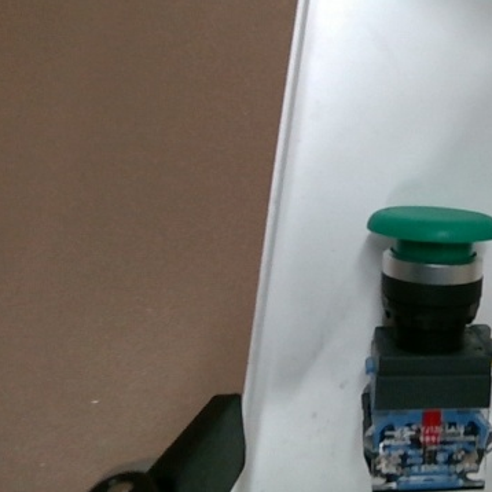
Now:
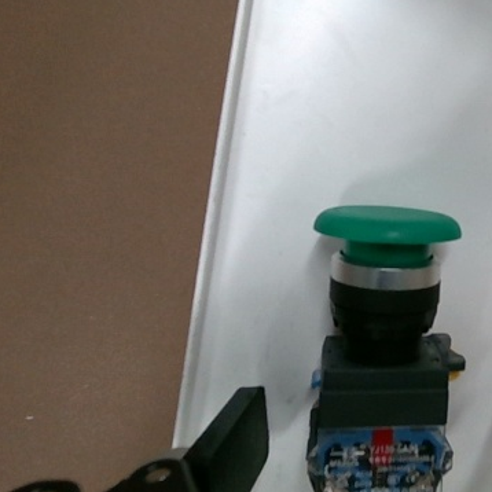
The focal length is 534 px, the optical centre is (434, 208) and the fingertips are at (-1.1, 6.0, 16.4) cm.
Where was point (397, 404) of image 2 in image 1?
[444, 389]
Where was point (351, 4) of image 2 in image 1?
[395, 19]
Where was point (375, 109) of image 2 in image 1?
[418, 116]
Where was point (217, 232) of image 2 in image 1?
[276, 232]
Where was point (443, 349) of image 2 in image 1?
[484, 339]
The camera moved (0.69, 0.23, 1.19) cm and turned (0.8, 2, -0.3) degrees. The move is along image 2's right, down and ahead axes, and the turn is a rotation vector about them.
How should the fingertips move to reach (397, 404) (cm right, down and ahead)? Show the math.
Match in image 1: (444, 389)
Lens distortion: small
With the camera's turn undone = (444, 389) rotated by (-0.8, -2, 0.3) degrees = (424, 397)
Shift in x = 424 - 397 = 27 px
Pixels from centre = 424 - 434 = -10 px
Depth = (focal length · move right - pixels from centre · move ahead) / shift = (534 · 0.69 - (-10) · 1.19) / 27 = (368.46 - (-11.9)) / 27 = 380.36 / 27 = 14.1 cm
Right of the camera = (x - centre x) · depth / focal length = (397 - 434) · 14.1 / 534 = -1.0 cm
Down from the camera = (y - centre y) · depth / focal length = (404 - 208) · 14.1 / 534 = 5.2 cm
From the fingertips = (right, down, depth) - fingertips = (-1.0, 5.2, 14.1) - (-1.1, 6.0, 16.4) = (0.1, -0.8, -2.3) cm
Between the fingers? maybe
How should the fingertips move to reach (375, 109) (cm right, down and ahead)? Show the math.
Match in image 1: (418, 116)
Lens distortion: small
With the camera's turn undone = (418, 116) rotated by (-0.8, -2, 0.3) degrees = (400, 123)
Shift in x = 400 - 375 = 25 px
Pixels from centre = 400 - 434 = -34 px
Depth = (focal length · move right - pixels from centre · move ahead) / shift = (534 · 0.69 - (-34) · 1.19) / 25 = (368.46 - (-40.46)) / 25 = 408.92 / 25 = 16.4 cm
Right of the camera = (x - centre x) · depth / focal length = (375 - 434) · 16.4 / 534 = -1.8 cm
Down from the camera = (y - centre y) · depth / focal length = (109 - 208) · 16.4 / 534 = -3.0 cm
From the fingertips = (right, down, depth) - fingertips = (-1.8, -3.0, 16.4) - (-1.1, 6.0, 16.4) = (-0.7, -9.0, 0.0) cm
Between the fingers? no
